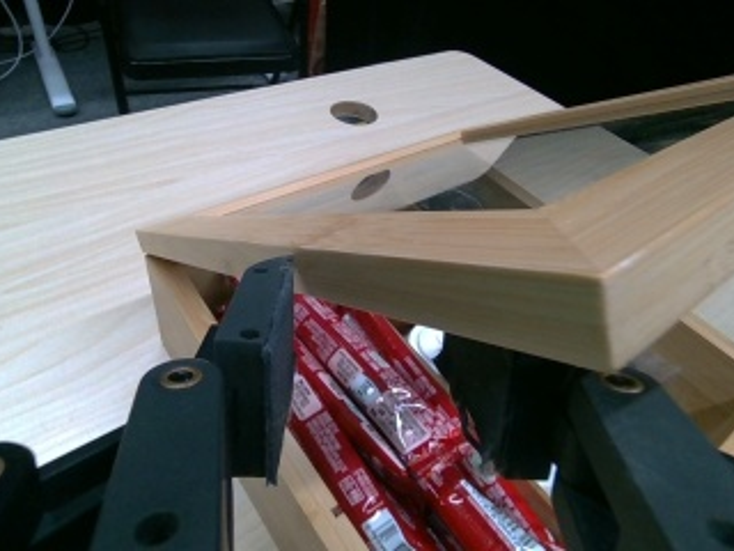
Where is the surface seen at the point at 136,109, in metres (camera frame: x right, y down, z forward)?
(-0.747, -0.539, 1.556)

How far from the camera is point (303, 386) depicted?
20.2 centimetres

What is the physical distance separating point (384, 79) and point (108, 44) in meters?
0.739

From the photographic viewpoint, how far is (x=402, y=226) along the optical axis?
108mm

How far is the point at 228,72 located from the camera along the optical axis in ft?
3.559

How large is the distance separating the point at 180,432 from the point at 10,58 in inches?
85.30

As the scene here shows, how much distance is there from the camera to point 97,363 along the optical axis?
27.2 centimetres

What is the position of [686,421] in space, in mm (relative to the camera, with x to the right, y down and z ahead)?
(40, 18, 66)

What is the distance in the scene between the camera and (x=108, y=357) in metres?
0.276

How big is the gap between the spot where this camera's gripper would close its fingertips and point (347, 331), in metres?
0.115

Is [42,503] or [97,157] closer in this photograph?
[42,503]

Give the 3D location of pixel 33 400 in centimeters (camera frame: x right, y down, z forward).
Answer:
(-17.7, 6.6, 25.0)

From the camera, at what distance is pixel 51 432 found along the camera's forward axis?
0.241 metres

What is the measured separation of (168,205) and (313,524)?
0.282 meters

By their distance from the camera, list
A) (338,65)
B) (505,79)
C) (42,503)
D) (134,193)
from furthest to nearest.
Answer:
(338,65) → (505,79) → (134,193) → (42,503)

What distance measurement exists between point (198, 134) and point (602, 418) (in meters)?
0.449

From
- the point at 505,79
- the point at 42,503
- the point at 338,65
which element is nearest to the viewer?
the point at 42,503

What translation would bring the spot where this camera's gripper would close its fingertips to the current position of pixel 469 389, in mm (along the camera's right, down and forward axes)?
(18, 14, -18)

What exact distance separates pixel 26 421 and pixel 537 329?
0.885ft

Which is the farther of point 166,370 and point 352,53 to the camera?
point 352,53

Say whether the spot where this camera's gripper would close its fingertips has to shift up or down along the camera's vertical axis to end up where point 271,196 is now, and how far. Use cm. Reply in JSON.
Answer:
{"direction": "up", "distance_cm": 5.2}

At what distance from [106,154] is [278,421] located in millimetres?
400

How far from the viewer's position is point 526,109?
0.589 metres

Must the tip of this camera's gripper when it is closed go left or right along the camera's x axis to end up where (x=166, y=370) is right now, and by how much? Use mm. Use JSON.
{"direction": "left", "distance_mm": 30}

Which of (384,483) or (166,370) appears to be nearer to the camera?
(166,370)

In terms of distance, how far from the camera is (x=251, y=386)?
76 mm

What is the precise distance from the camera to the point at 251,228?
17.1 cm
